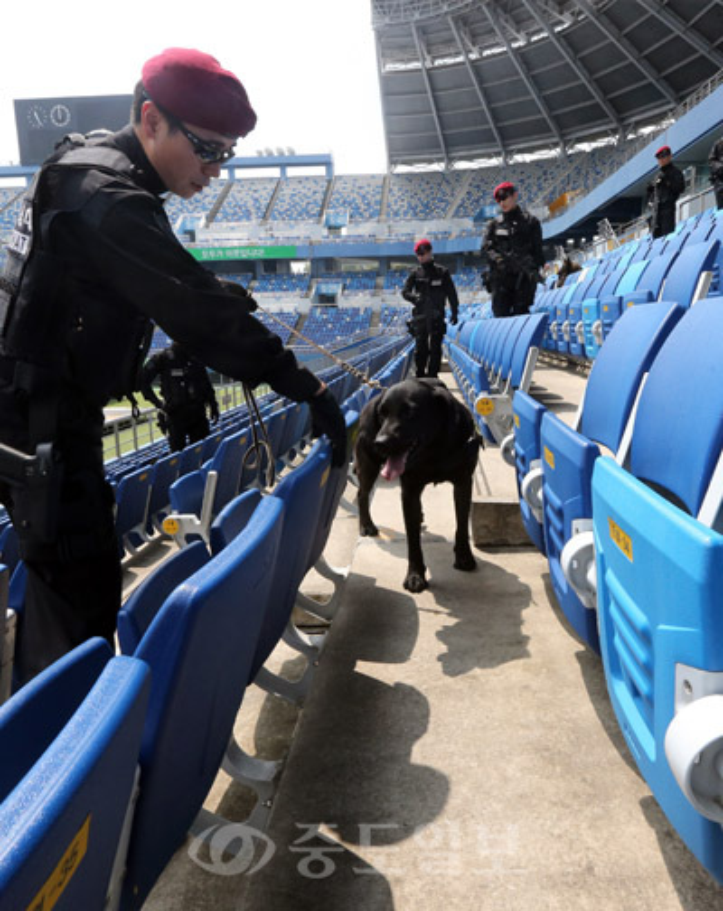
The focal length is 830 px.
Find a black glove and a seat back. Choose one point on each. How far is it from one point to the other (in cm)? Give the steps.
Black glove: at (329, 425), depth ≈ 175.8 cm
Seat back: at (293, 543), depth ≈ 160.3 cm
Offset in the image plane ≈ 24.1 cm
Depth offset = 175.8 - 160.3 = 15.5 cm
Distance = √(offset in the image plane² + depth offset²) = √(24.1² + 15.5²) = 28.7 cm
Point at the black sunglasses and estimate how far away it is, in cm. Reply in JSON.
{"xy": [196, 141], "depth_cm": 153.3}
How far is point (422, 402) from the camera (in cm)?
248.3
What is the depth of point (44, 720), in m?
0.965
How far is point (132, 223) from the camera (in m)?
1.414
